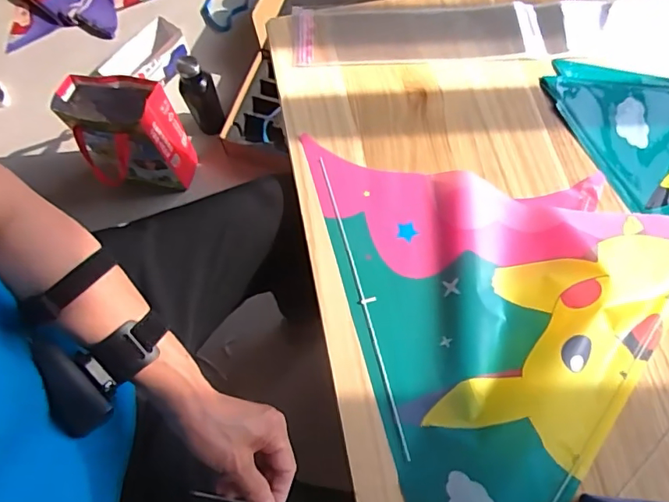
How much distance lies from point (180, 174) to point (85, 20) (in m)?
0.600

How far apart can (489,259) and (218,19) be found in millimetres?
1157

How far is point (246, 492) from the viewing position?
409mm

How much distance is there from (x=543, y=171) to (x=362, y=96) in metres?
0.247

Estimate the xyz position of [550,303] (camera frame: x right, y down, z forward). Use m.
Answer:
(0.226, 0.055, 0.524)

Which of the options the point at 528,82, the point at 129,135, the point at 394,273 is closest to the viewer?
the point at 394,273

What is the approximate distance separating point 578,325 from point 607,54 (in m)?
0.496

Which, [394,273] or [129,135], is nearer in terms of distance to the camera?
[394,273]

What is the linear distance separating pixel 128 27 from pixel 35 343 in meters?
1.239

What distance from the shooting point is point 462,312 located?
0.542 meters

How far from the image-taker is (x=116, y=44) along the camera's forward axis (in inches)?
52.57

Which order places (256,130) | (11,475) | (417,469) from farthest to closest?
(256,130) > (417,469) > (11,475)

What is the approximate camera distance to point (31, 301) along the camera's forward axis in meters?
0.371

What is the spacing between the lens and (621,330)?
50.7 cm

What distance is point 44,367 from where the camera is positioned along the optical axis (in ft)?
1.233

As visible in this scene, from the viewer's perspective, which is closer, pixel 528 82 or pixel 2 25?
pixel 528 82

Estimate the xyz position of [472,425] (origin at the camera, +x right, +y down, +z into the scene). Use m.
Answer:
(0.136, 0.173, 0.497)

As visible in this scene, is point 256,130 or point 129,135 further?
point 256,130

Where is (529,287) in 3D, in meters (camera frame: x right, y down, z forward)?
(0.209, 0.039, 0.538)

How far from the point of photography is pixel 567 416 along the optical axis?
19.21 inches

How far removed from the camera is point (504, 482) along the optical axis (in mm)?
478

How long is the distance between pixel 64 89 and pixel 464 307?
88.2 cm

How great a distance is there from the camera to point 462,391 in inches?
20.20
